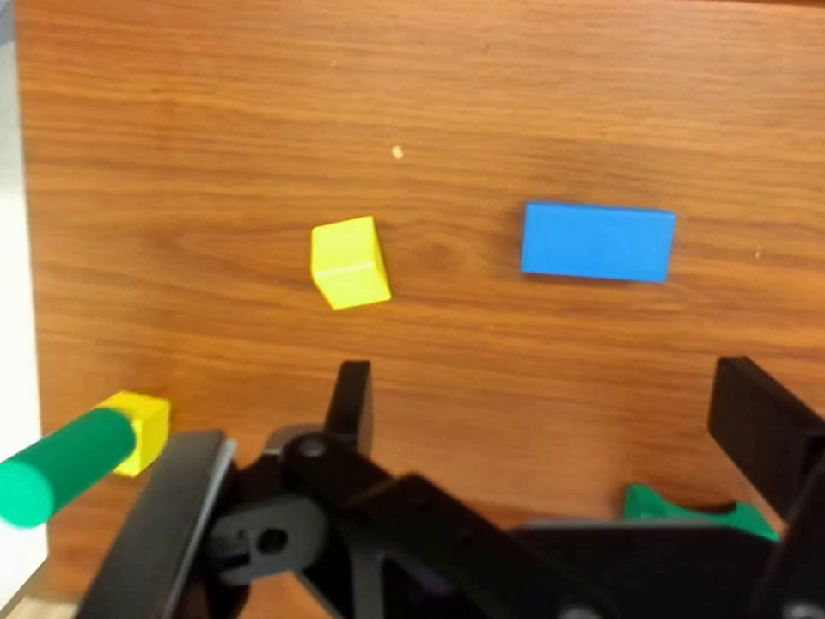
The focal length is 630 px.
Q: In this picture, how far from the camera is the yellow block at 345,260? Use inches. Leave out the unit.
A: 11.4
Q: I'm wondering how far the yellow block at 345,260 is from the blue block at 586,242. Use inches. Leave out the unit.
A: 4.3
Q: gripper aperture needed for the yellow block at 345,260? Use inches. Leave out the unit.
A: 1.3
Q: distance from camera to the blue block at 586,242? Use inches. Leave out the unit.
A: 10.8
Q: Sanity check: how long is the blue block at 586,242 really? Use inches. Leave out the unit.
A: 2.5
